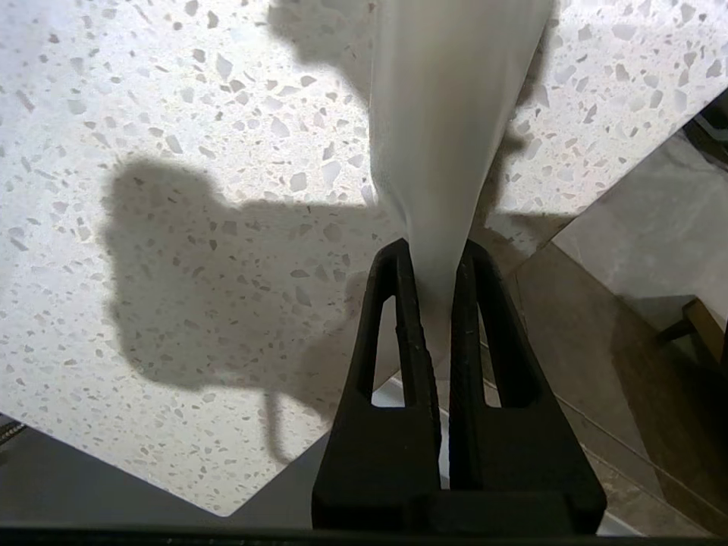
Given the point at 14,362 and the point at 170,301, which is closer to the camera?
the point at 170,301

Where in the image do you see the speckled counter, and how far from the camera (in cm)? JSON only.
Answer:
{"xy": [132, 151], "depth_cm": 14.0}

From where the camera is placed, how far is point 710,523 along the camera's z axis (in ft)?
1.96

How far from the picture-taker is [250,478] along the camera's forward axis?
0.719ft

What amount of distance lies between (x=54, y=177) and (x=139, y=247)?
29 mm

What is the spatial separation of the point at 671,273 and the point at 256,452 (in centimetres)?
103.0

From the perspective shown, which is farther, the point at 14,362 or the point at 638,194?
the point at 638,194

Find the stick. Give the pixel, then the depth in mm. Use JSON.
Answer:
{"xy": [447, 137], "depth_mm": 106}

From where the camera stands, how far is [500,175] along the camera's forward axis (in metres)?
0.13

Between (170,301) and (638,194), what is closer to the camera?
(170,301)

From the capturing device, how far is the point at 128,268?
0.537 ft

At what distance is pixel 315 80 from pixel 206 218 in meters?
0.05

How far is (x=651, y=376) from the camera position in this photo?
0.83 metres

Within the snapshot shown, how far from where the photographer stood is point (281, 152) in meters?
0.13

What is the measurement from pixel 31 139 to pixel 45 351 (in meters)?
0.09

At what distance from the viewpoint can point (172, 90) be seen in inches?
5.10

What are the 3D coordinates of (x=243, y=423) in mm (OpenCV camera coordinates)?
(-47, 60, 199)

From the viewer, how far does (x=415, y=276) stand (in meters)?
0.12

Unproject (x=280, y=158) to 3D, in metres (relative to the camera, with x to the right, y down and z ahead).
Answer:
(-0.022, -0.030, 0.135)
